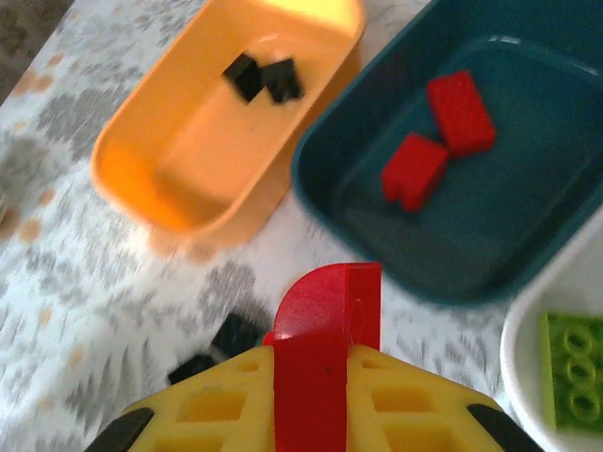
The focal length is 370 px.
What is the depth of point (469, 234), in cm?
26.2
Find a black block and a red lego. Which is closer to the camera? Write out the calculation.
Black block: pixel (243, 72), depth: about 33.7 cm
Red lego: pixel (459, 110), depth: about 27.5 cm
Depths: 27.5 < 33.7
Closer: red lego
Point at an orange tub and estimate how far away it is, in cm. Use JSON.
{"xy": [191, 159], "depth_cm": 35.7}
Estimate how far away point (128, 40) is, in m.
0.464
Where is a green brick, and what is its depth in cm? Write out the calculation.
Location: (570, 338)
Edges: (570, 315), (570, 429)
Size in pixels = 429 - 315 = 114 px
Real size: about 6.0 cm
Distance = focal length * real size / size in pixels = 370 * 6.0 / 114 = 19.5 cm
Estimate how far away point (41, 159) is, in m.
0.426
